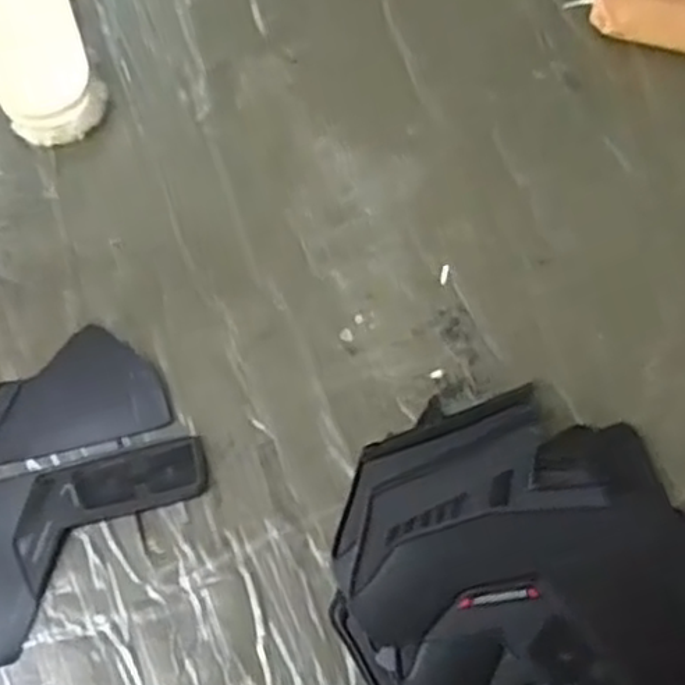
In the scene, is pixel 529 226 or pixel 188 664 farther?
pixel 529 226

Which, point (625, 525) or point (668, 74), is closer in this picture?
point (625, 525)

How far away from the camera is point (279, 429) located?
0.530 metres

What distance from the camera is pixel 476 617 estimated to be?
0.468 meters

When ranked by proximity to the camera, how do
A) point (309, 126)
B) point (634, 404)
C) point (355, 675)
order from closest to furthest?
point (355, 675), point (634, 404), point (309, 126)

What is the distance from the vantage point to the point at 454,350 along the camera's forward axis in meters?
0.549

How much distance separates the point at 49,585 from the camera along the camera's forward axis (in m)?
0.494

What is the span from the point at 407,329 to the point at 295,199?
111 mm

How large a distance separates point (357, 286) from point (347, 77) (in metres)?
0.151

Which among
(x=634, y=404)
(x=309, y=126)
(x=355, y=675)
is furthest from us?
(x=309, y=126)

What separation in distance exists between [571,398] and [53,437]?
30.4 centimetres

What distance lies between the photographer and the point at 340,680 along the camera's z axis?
47.8 centimetres

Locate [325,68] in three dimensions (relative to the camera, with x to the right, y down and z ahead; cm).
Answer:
(-1.2, -18.1, 61.8)

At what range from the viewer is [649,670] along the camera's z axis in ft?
1.517

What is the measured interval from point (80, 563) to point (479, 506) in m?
0.222

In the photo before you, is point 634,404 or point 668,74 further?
point 668,74

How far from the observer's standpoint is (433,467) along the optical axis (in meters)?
0.492

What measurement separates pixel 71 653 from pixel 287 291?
24.1cm

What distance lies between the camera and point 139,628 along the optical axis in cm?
48.8

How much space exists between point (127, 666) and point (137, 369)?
169 mm

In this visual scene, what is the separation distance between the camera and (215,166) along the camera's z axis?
0.589 m

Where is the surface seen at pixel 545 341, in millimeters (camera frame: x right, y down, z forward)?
(122, 0, 553)

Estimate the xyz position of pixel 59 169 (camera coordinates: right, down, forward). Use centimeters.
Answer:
(-18.1, -11.0, 59.0)
